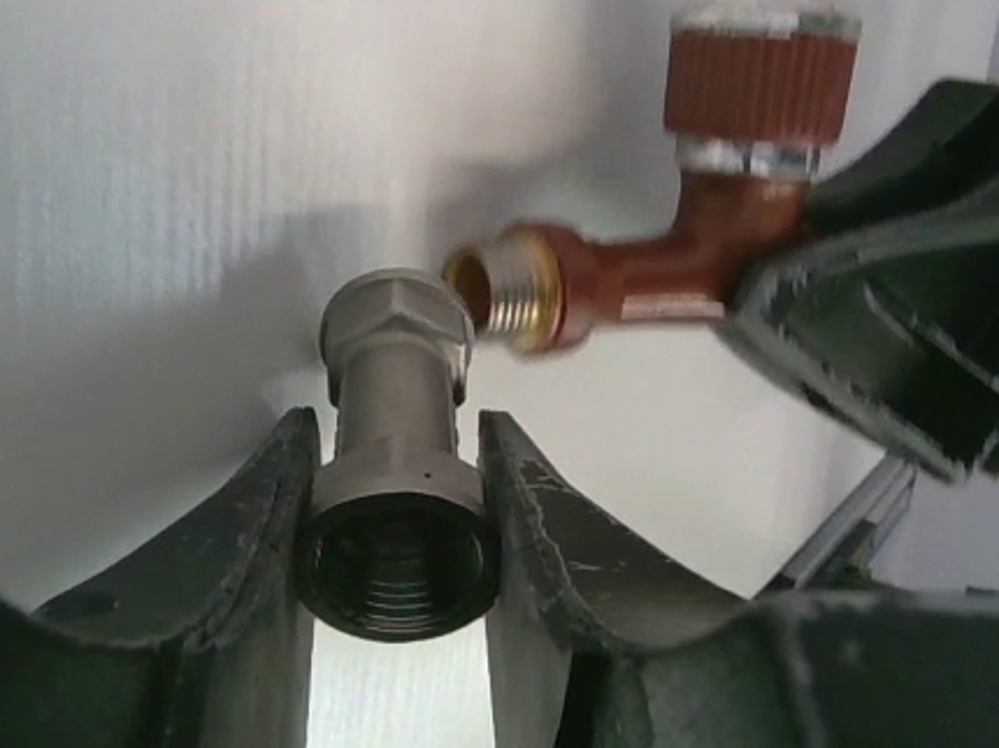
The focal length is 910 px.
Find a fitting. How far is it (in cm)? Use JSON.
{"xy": [398, 547], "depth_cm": 11.7}
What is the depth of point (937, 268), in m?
0.204
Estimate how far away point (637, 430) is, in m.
0.277
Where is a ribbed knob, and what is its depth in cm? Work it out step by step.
Pixel: (765, 52)
Edges: (670, 56), (851, 69)
Span in pixels = √((851 - 670)² + (69 - 56)²) = 181 px
True span ≈ 3.5 cm
Depth = focal length · true span / span in pixels = 910 · 3.5 / 181 = 17.6 cm
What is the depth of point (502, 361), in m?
0.205
